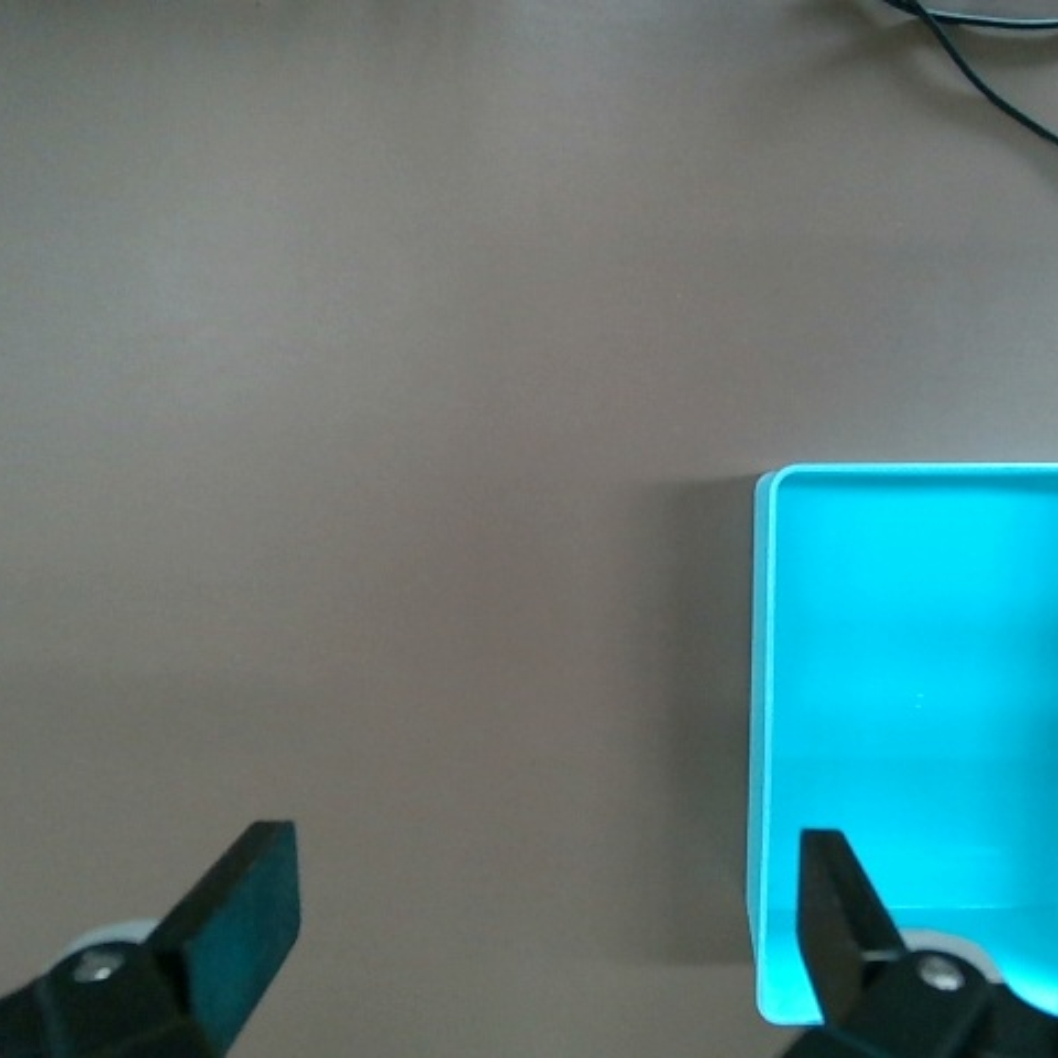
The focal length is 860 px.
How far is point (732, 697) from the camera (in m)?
0.56
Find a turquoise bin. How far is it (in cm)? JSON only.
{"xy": [981, 638], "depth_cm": 55.6}
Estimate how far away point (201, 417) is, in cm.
53.9
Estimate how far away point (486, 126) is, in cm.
51.8
